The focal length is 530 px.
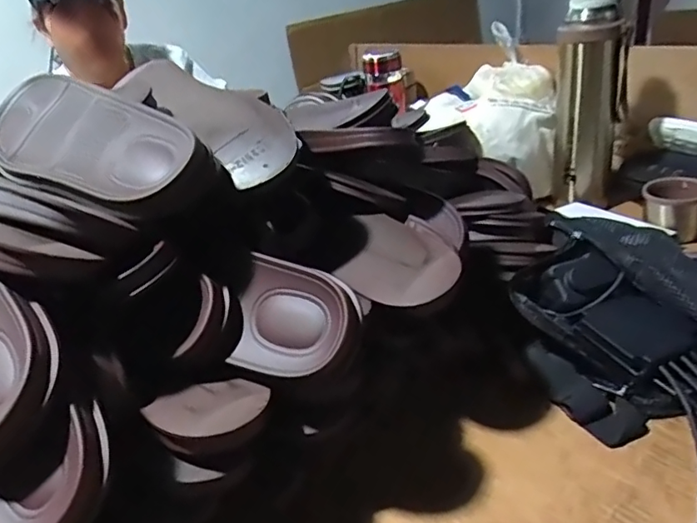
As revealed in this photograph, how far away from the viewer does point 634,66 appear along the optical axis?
0.782 metres

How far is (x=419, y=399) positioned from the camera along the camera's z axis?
47.3 cm

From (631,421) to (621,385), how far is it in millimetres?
31

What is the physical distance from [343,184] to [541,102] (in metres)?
0.480

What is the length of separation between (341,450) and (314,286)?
15.7 centimetres

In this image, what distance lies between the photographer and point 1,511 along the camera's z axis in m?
0.269

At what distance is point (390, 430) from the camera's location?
45.6 centimetres

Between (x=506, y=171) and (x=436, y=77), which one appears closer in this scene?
(x=506, y=171)

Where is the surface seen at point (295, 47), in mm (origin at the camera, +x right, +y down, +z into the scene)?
(-223, -888, 2216)

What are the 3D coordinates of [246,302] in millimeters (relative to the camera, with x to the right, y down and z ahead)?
(-72, 29, 374)

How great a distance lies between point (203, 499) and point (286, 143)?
26.5cm

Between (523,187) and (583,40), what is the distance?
192 mm

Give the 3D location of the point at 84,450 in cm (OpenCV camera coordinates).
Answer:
(-13.4, 9.5, 26.6)

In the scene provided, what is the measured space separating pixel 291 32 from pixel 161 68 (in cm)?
180.7

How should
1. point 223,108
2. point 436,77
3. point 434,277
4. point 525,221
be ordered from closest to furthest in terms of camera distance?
point 434,277 < point 223,108 < point 525,221 < point 436,77

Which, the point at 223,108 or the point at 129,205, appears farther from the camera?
the point at 223,108

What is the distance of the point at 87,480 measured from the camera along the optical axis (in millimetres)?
262

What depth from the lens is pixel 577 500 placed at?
1.348 feet

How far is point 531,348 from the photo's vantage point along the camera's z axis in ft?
1.735

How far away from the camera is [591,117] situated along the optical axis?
2.463 ft

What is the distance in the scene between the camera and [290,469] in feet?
1.299

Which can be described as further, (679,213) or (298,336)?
(679,213)

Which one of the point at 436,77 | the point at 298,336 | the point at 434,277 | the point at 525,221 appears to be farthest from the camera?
the point at 436,77
